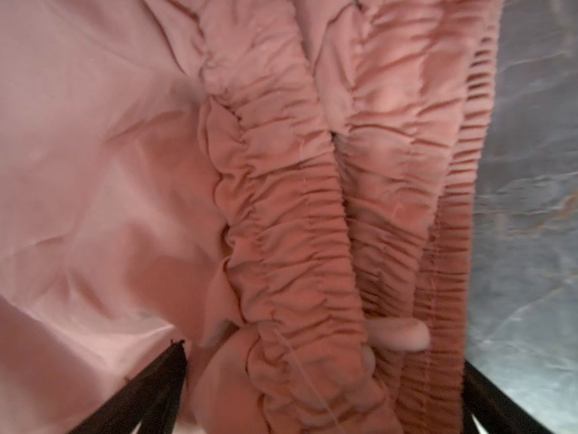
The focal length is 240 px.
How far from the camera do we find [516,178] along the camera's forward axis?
7.8 centimetres

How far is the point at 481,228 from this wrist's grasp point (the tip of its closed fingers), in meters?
0.079

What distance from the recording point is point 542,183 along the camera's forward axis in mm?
75

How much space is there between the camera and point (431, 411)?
2.74 inches

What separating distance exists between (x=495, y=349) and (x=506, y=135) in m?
0.072

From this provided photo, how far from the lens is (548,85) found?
0.072m

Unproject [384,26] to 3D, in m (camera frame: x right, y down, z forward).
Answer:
(0.027, -0.050, 0.066)

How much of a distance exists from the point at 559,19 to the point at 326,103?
78 millimetres

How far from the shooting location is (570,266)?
2.94 inches

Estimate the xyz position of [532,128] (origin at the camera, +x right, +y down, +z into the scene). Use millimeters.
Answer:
(81, -27, 75)

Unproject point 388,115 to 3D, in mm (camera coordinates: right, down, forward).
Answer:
(28, -27, 67)

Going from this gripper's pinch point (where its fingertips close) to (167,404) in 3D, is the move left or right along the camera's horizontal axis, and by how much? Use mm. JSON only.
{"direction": "left", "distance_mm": 47}

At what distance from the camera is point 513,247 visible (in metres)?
0.080

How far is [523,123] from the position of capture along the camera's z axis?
7.6cm

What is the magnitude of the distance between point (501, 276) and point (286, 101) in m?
0.093

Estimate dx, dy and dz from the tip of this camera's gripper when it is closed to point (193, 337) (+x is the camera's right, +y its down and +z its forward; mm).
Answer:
(-38, -12, -8)

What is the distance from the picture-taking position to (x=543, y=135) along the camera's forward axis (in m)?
0.074

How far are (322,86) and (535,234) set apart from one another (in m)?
0.086

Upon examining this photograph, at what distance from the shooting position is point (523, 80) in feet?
0.245
